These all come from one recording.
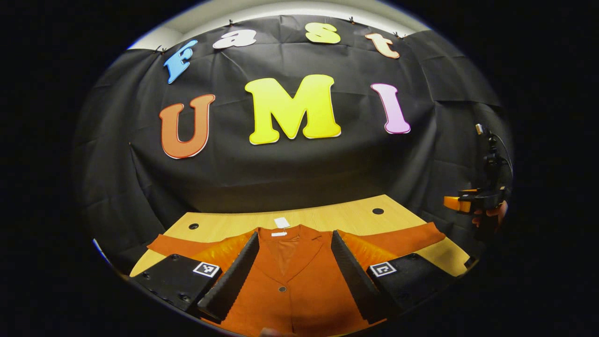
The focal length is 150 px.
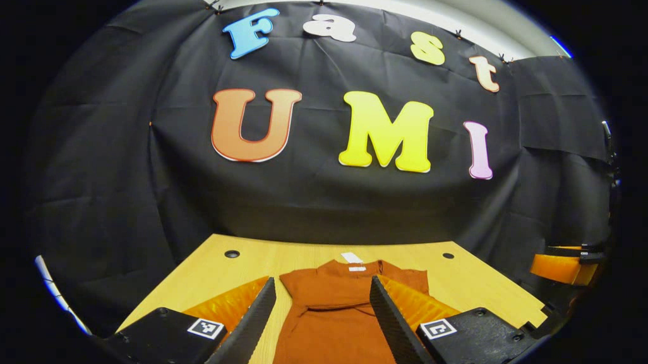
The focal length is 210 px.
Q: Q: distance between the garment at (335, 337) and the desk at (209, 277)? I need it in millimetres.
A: 370
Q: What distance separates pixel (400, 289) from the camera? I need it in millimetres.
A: 107
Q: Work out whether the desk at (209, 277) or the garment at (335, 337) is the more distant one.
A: desk
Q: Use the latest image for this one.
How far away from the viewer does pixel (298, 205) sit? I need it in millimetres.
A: 699
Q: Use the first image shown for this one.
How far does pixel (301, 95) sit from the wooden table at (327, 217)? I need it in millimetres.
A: 562
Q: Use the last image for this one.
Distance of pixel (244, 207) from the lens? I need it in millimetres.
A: 693
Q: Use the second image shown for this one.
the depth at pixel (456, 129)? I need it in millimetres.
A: 703
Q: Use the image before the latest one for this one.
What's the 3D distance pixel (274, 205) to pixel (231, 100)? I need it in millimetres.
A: 544
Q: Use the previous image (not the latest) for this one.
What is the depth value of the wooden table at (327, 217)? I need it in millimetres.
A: 572
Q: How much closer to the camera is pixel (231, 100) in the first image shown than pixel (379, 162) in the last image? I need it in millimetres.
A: 193
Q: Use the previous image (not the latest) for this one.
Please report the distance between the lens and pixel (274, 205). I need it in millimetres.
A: 647
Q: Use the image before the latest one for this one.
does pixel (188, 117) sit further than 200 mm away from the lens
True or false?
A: True.
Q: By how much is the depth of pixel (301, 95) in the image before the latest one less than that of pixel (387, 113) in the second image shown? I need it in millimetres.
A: 162
